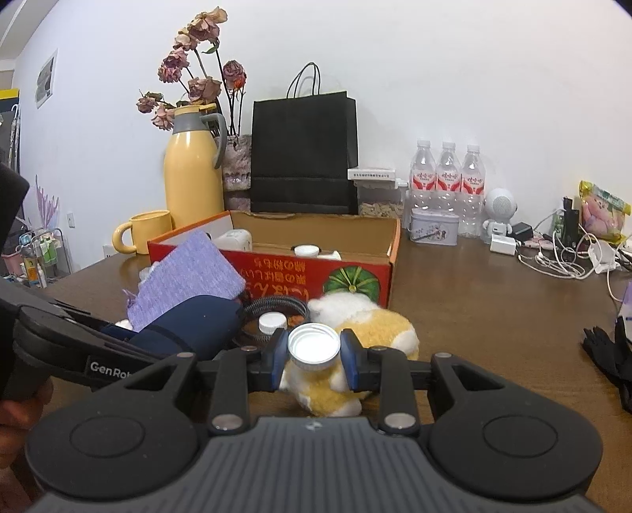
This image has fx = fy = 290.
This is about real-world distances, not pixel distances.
Point [270, 270] is how far from point [367, 195]?
15.0 in

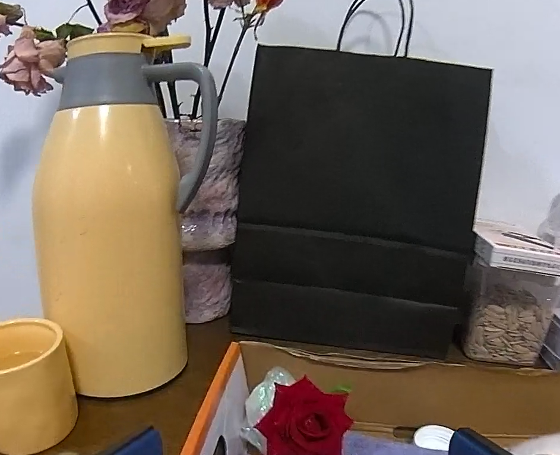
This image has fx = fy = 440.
Point [206, 339] is how far from point [244, 102]?
12.1 in

